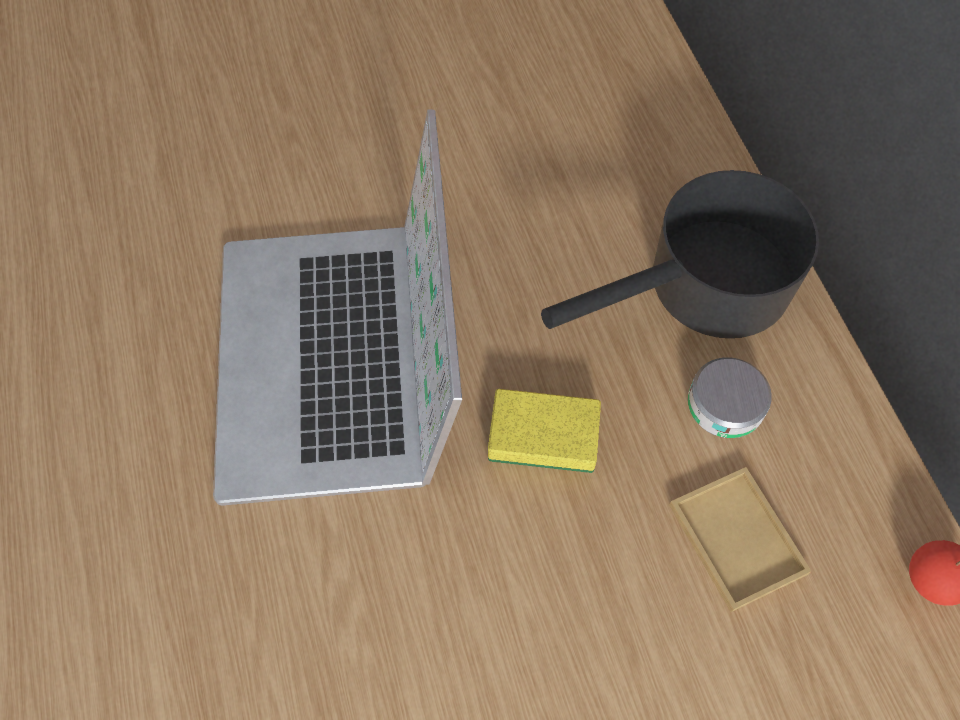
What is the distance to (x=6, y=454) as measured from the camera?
103.5 cm

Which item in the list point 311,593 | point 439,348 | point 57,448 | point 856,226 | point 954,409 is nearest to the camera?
point 439,348

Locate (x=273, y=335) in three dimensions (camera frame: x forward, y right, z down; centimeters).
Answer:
(108.7, -23.6, -2.8)

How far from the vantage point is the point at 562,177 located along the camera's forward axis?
1.204 m

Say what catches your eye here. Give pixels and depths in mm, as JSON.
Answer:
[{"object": "sponge", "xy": [544, 430], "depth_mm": 1009}, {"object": "can", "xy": [729, 397], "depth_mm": 1019}]

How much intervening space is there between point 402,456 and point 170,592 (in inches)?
10.68

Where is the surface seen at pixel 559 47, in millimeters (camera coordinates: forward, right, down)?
(1309, 109, -430)

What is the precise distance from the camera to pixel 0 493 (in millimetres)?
1015

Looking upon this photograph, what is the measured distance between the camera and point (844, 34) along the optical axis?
1.552 m

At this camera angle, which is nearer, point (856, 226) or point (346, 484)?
point (346, 484)

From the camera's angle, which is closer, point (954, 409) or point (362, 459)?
point (362, 459)

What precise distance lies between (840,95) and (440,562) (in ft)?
3.677

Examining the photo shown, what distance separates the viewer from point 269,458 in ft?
3.337

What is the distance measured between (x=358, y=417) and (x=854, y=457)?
0.537 meters

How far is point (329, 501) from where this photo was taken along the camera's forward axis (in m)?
1.006

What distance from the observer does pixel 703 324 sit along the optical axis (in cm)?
107.8

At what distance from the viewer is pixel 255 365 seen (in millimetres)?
1070

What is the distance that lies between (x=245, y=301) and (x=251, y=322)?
3.0 cm
